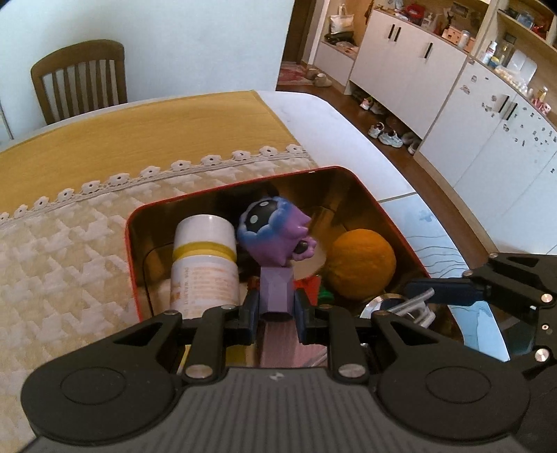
(1) How far is the surface at (x=481, y=258) from where the picture was taken? Use a full sentence.
Solution: Measured from the camera, the surface at (x=481, y=258) is 131.7 cm away.
(2) What distance separates the surface at (x=298, y=123) from the camera? Use a full sentence.
Solution: From the viewpoint of this photo, the surface at (x=298, y=123) is 35.9 cm away.
(3) At what distance from the camera does the surface at (x=97, y=278) appear? Use a full sentence.
Solution: From the look of it, the surface at (x=97, y=278) is 17.7 cm from the camera.
